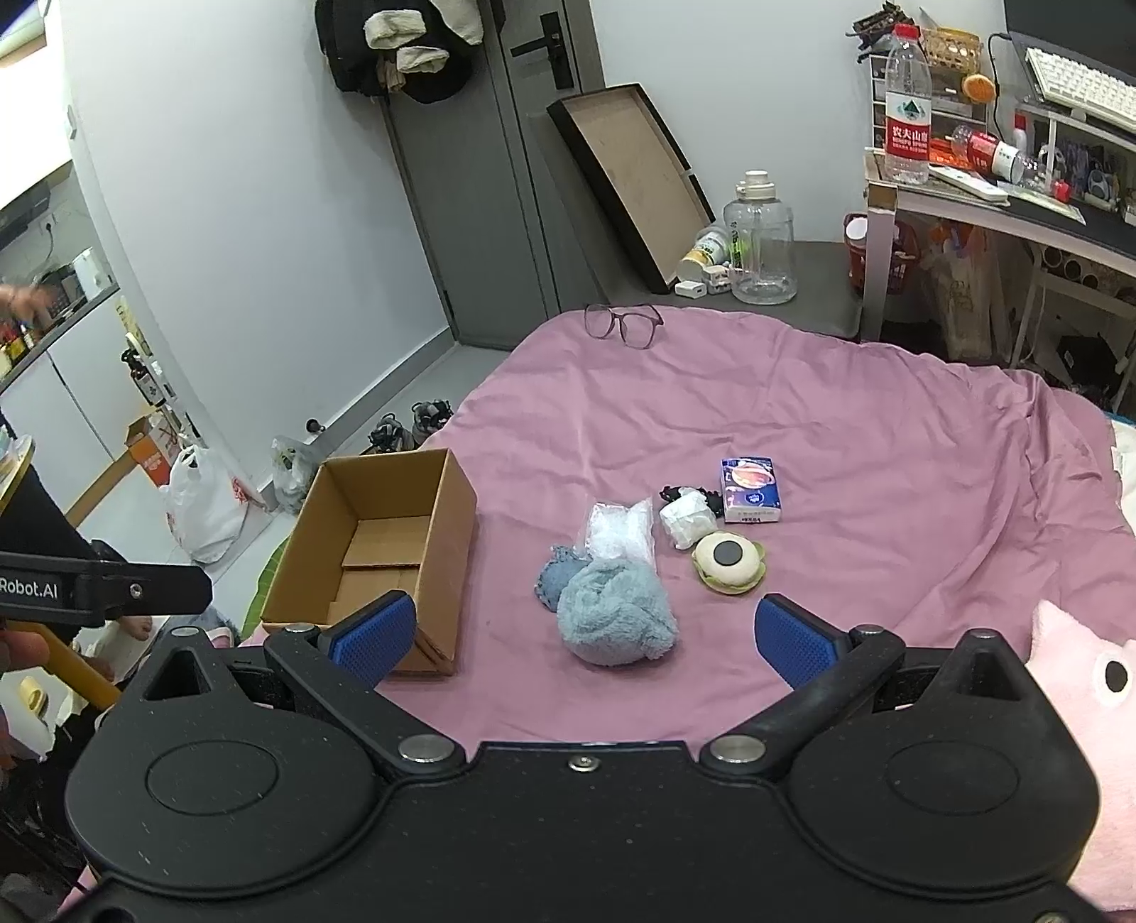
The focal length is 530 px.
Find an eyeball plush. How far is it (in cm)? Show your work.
Location: (728, 562)
Opposite edges: (719, 592), (738, 535)
Size in pixels = √((738 - 719)² + (592 - 535)²) = 60 px
Physical size ≈ 5.0 cm
Distance from the camera = focal length × physical size / size in pixels = 530 × 5.0 / 60 = 44.2 cm
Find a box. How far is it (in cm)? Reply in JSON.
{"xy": [380, 524], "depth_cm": 57.1}
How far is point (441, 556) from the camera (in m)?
0.446
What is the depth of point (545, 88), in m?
1.085
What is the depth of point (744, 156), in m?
0.998
